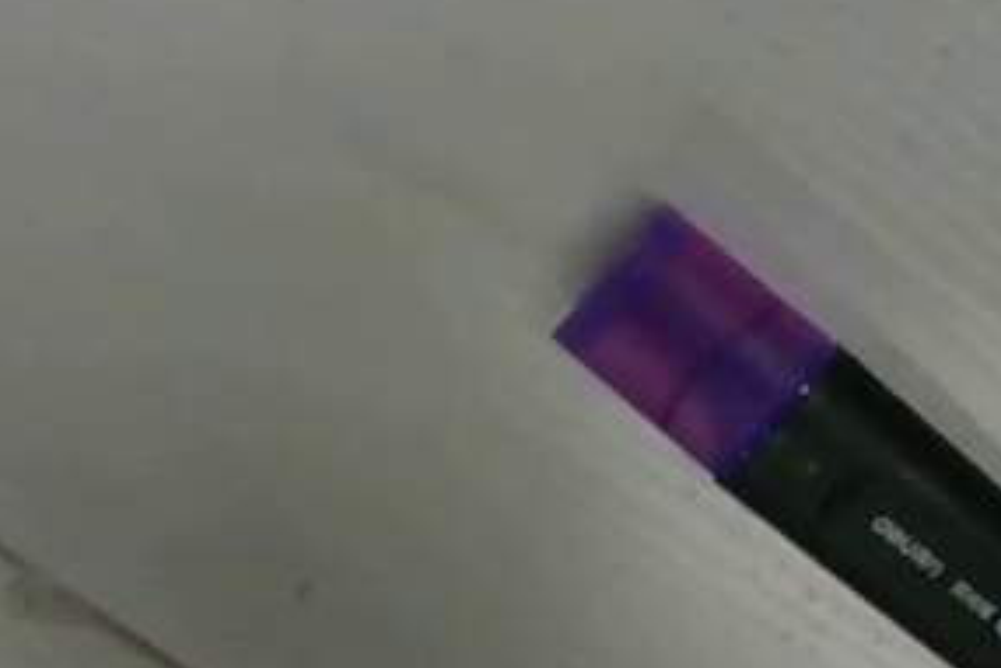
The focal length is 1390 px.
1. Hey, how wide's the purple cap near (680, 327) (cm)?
~3.2 centimetres
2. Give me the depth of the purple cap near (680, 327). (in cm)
~18.9 centimetres
